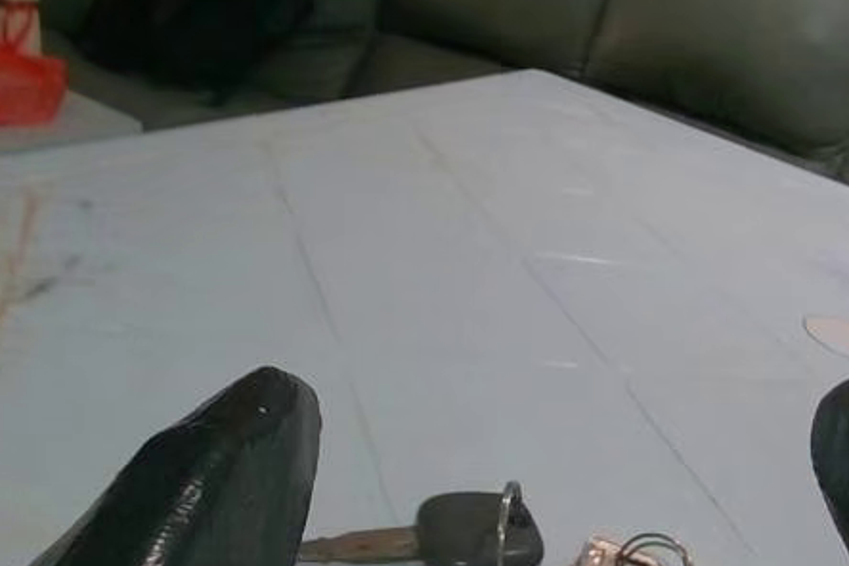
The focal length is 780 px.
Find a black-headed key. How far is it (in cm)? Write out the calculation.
Position in the image: (452, 536)
Opposite edges: (346, 562), (536, 529)
Apparent span = sqrt((536 - 346)**2 + (562 - 529)**2) = 193 px
True span ~ 5.2 cm
Distance from the camera = focal length * true span / apparent span = 780 * 5.2 / 193 = 21.0 cm
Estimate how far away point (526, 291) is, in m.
0.376
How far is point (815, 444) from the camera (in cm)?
10.5
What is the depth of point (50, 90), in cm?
108.2
